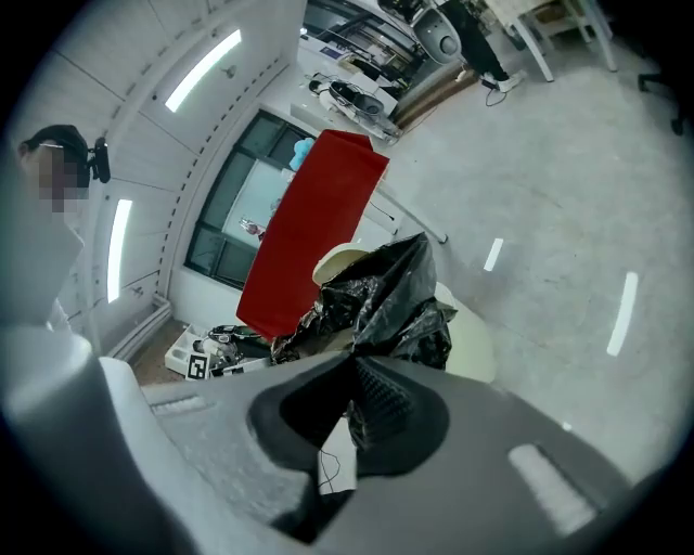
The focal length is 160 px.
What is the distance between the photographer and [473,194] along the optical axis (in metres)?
0.746

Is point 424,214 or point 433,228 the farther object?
point 424,214

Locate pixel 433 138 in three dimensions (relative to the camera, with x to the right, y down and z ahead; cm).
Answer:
(88.2, -145.1, 133.3)

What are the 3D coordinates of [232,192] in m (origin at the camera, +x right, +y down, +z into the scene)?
(-2.368, -1.656, 2.686)

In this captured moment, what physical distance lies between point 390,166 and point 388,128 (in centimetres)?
90.0

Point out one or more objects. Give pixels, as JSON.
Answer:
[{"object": "bag", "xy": [384, 299]}]

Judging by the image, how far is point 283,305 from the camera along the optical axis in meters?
0.620

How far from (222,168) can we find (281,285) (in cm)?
368.3

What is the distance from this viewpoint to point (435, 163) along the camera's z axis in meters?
1.162

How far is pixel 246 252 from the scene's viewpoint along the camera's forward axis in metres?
3.115

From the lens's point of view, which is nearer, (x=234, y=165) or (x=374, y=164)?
(x=374, y=164)

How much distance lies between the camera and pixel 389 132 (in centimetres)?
216.3

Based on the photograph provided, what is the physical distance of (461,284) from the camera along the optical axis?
2.168 ft

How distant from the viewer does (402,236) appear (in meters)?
1.197

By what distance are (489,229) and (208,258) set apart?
4.295 metres

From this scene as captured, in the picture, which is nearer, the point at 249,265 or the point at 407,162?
the point at 407,162

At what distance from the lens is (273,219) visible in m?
0.531

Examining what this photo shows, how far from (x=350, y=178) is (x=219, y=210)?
3.538 metres
